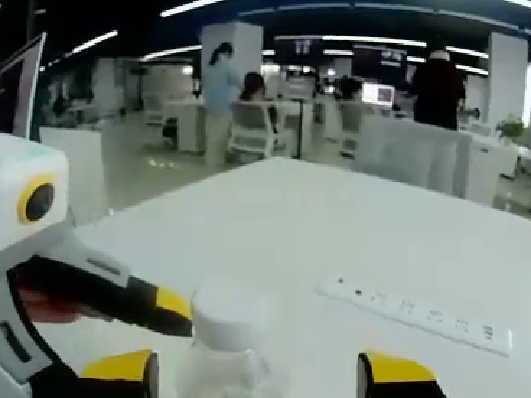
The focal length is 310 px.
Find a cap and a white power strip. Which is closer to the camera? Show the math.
Cap: at (231, 315), depth ≈ 11.2 cm
White power strip: at (414, 313), depth ≈ 34.4 cm
Compare the depths: 11.2 < 34.4
Closer: cap
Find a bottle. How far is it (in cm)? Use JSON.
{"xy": [228, 387], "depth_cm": 12.2}
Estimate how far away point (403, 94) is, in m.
2.968
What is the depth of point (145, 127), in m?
4.902
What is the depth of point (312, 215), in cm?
62.3
